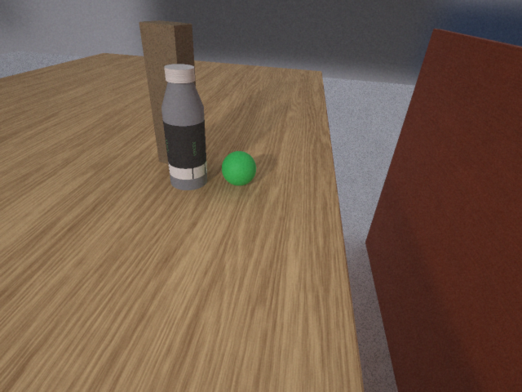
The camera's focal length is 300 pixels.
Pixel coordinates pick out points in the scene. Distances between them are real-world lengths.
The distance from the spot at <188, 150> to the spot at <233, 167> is 54 mm.
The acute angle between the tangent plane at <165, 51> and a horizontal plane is 90 deg.
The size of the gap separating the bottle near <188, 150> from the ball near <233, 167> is 19 mm.
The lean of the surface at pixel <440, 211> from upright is 0 deg.
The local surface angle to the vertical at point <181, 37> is 0 deg.
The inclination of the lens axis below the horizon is 33 deg.
